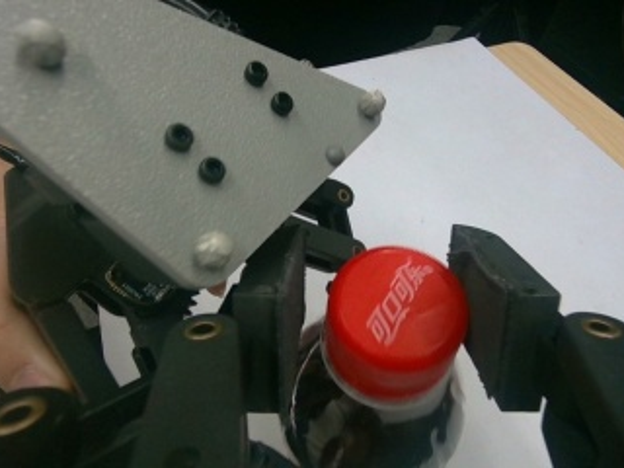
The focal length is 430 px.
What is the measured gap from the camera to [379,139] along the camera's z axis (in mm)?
432

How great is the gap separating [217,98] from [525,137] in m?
0.45

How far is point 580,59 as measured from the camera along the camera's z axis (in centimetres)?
138.4

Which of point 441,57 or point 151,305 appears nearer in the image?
point 151,305

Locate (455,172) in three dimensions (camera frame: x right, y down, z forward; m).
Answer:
(0.140, -0.060, 0.404)

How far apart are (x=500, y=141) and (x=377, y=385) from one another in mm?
400

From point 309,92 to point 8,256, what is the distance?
0.07m

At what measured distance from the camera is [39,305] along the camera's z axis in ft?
0.28

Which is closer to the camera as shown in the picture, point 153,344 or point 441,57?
point 153,344

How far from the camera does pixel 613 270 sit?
0.34 meters

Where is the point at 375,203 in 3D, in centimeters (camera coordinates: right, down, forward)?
(5.8, -2.7, 37.9)

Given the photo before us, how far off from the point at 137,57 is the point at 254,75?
1.7cm

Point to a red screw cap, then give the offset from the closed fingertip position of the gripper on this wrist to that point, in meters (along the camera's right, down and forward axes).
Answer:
(396, 322), offset (0.004, 0.015, -0.010)

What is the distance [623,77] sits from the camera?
134.0cm

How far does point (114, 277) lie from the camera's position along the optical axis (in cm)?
9.0

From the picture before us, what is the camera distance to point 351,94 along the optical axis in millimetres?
80

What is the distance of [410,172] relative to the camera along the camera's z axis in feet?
1.32

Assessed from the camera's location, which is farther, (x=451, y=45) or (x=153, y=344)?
(x=451, y=45)
